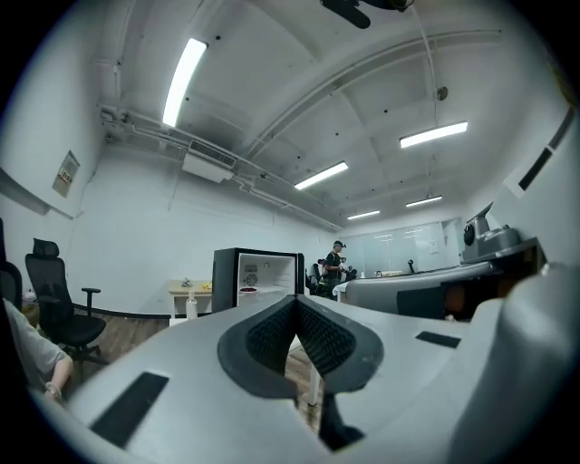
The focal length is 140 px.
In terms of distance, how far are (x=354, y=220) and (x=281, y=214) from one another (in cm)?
360.5

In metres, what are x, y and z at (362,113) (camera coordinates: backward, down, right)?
(-1.816, -2.067, 1.248)

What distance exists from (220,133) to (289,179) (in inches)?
89.76

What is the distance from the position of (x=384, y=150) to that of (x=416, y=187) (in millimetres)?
2303

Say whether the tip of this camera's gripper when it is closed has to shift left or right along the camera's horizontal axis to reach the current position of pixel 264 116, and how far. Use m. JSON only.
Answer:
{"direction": "left", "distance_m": 0.447}

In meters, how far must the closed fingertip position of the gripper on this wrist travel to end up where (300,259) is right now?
0.724

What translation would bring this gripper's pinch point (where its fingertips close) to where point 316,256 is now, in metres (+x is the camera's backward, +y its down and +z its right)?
(-4.926, 0.913, 0.946)

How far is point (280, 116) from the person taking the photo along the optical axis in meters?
1.751

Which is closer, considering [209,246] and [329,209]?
[209,246]

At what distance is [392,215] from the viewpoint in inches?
187.92

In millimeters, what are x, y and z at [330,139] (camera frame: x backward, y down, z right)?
(-2474, -1898, 808)

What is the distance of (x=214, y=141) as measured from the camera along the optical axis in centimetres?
220.4

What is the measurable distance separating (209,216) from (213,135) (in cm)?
160.1

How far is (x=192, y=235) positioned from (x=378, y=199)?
6209 mm

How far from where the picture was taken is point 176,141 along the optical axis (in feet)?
5.618

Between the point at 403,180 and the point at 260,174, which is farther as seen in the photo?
the point at 403,180

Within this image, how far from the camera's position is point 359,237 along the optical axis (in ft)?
18.146

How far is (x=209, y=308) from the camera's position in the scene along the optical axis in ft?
7.000

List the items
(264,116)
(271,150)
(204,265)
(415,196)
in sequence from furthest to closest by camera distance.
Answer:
(415,196), (271,150), (204,265), (264,116)

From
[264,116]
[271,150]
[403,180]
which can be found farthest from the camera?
[403,180]

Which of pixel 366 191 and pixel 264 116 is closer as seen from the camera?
pixel 264 116

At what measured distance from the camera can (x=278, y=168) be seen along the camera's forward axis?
133.61 inches

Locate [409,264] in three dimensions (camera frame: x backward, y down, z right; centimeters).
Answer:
(-383.1, 118.2, 410.7)

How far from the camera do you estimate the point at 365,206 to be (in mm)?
5410

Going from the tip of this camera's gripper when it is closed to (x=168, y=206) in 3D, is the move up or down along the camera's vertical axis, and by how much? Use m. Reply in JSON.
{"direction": "up", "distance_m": 0.502}

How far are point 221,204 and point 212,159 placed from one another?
1020 mm

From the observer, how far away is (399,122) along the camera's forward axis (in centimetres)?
180.8
